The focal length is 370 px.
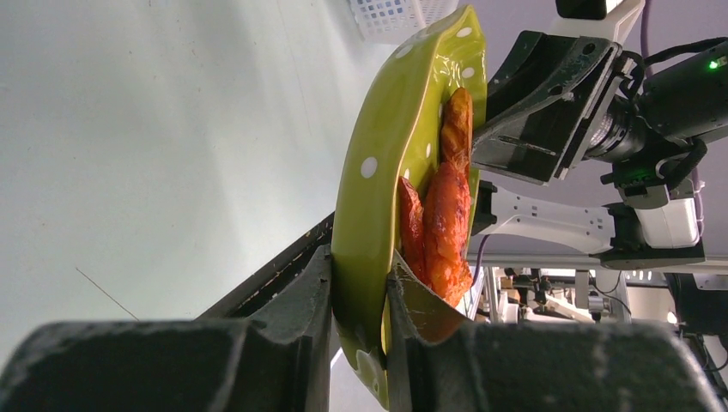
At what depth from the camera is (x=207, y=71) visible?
0.961ft

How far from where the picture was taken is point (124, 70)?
0.771 ft

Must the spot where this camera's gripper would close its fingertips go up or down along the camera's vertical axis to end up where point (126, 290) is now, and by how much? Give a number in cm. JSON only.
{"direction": "down", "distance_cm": 3.4}

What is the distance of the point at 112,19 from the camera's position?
0.755 feet

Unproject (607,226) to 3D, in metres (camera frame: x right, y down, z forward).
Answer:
(0.352, 0.029, 0.536)

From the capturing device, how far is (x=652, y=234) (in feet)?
1.574

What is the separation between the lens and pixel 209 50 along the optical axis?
0.968 feet

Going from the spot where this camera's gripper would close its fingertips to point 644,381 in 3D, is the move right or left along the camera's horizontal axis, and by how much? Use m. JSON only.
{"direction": "right", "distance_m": 0.025}

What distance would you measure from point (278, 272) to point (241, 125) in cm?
14.2

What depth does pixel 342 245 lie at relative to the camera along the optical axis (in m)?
0.120

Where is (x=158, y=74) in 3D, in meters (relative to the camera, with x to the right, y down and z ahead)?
(-0.145, -0.092, 0.255)

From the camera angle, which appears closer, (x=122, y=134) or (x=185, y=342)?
(x=185, y=342)

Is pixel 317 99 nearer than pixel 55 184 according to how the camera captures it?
No

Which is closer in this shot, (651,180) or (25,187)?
(25,187)

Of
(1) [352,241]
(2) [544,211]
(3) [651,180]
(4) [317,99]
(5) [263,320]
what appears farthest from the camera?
(2) [544,211]

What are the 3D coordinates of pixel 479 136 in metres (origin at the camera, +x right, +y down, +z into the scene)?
(0.074, -0.047, 0.243)

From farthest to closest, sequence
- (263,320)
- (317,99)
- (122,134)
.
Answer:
(317,99)
(122,134)
(263,320)

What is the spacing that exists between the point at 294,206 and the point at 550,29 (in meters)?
0.277

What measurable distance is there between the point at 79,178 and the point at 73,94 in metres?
0.048

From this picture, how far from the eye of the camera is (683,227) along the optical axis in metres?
0.442

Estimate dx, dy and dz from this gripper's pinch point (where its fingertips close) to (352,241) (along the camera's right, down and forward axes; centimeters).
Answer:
(-0.3, -0.8, -3.1)

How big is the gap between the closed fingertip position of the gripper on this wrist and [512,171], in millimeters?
166

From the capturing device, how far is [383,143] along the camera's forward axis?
11.8 cm

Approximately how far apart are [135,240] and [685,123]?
0.396 meters

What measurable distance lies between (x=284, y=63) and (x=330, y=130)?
0.101 m

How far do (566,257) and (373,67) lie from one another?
0.556 metres

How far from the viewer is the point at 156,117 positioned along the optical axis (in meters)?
0.253
